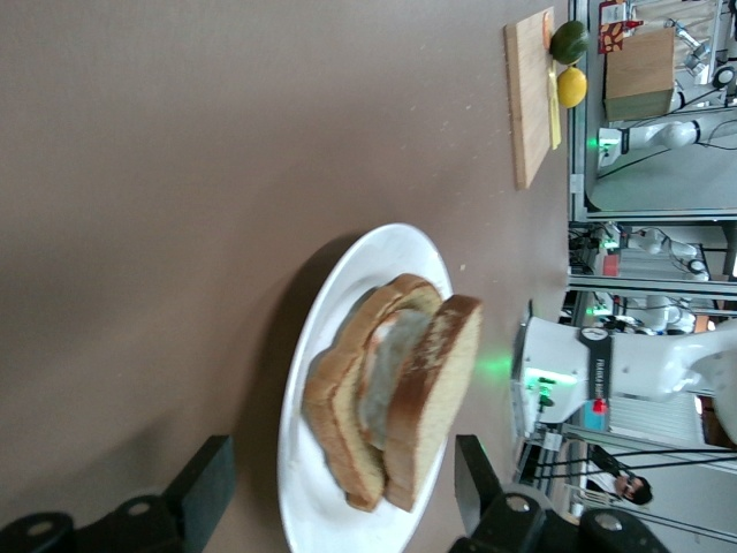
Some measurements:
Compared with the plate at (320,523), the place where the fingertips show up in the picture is higher.
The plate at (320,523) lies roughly 11.1 centimeters from the fingertips.
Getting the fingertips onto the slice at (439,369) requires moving 4.5 centimeters to the right, 1.0 centimeters up and 7.0 centimeters forward.
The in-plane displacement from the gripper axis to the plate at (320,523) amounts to 1.8 centimeters to the left and 7.9 centimeters down.
